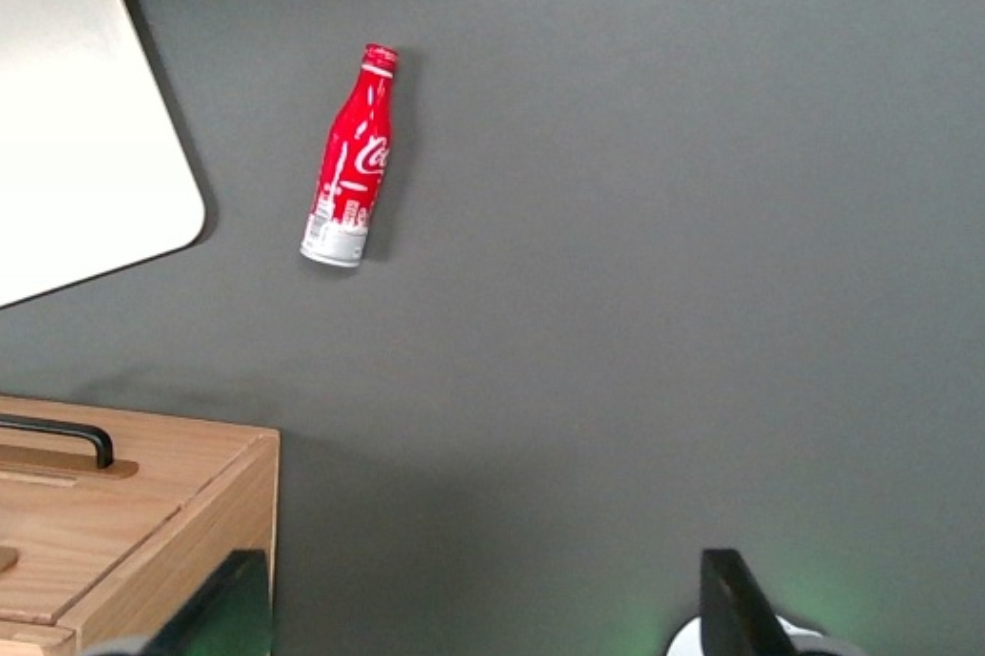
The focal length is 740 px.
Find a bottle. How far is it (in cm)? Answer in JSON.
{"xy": [359, 138], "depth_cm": 60.8}
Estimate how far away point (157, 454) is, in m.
0.61
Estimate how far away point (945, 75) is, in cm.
63.1
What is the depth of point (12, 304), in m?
0.68
